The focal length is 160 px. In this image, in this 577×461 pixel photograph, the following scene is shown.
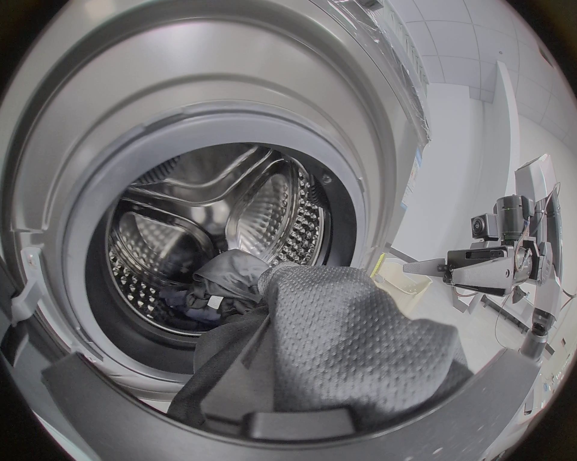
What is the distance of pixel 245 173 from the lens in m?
0.362

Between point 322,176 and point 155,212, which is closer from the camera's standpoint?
point 322,176

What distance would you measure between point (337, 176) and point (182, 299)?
0.341 m

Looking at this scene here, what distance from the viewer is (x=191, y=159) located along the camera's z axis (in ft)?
0.940

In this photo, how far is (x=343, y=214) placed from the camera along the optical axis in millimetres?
182

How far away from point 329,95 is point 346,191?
0.280 feet

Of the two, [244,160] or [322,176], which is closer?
[322,176]

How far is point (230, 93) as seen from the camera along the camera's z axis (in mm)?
62

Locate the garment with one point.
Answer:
[354, 337]

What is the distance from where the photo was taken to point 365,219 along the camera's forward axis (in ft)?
0.607

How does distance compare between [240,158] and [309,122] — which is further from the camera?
[240,158]

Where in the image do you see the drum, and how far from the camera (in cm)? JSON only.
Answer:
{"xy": [199, 221], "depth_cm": 33.7}

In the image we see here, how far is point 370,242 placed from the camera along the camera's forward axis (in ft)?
0.770

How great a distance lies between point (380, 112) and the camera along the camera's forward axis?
11.8cm

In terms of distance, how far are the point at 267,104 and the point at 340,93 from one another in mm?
67

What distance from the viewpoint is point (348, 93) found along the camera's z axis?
97mm

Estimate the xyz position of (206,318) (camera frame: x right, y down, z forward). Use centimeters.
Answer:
(-14.7, 16.1, 24.2)

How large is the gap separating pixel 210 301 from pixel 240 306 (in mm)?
55

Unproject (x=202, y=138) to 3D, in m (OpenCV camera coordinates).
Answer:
(-0.040, -0.043, 0.061)
